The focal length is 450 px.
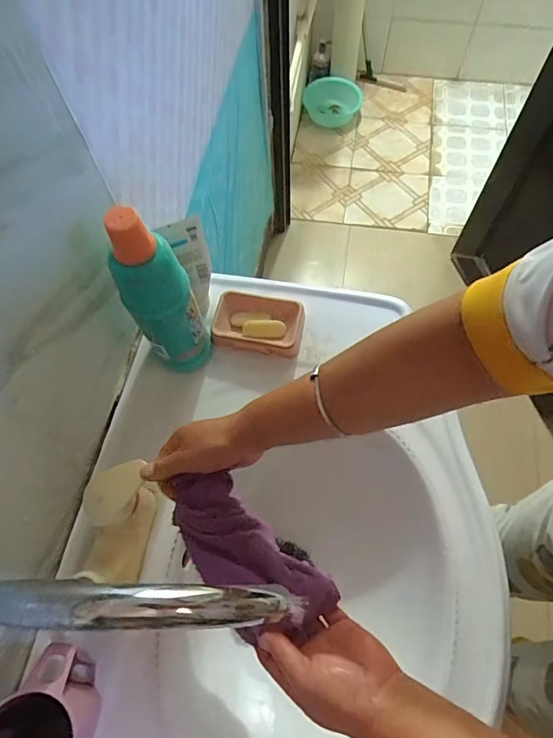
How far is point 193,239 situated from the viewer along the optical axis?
1.755 feet

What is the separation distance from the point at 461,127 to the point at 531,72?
0.43 m

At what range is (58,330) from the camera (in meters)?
0.44

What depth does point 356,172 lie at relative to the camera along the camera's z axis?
5.646 feet

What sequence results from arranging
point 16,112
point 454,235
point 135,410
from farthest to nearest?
point 454,235, point 135,410, point 16,112

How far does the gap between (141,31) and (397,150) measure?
1.44 meters

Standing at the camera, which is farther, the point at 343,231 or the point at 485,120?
the point at 485,120

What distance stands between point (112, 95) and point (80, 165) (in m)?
0.11

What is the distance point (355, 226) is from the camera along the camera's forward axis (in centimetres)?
159.2

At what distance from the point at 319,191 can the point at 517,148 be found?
753 mm

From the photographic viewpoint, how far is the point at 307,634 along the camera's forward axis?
406 mm

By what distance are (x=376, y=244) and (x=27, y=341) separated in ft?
4.48

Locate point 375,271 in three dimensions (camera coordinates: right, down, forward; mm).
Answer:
(347, -342, 1571)

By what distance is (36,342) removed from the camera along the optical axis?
1.335 ft

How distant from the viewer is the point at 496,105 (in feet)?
5.92

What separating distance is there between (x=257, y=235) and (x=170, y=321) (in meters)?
1.00

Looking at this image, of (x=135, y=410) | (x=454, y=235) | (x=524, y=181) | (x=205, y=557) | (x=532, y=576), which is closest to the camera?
(x=205, y=557)

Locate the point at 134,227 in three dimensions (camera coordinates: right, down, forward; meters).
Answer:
(-0.127, -0.125, 0.398)

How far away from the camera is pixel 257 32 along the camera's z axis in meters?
1.02

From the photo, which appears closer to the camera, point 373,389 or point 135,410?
point 373,389

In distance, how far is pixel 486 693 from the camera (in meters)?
0.42

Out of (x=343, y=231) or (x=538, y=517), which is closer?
(x=538, y=517)

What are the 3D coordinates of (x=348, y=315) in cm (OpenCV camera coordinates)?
(10.2, -7.6, 63.0)
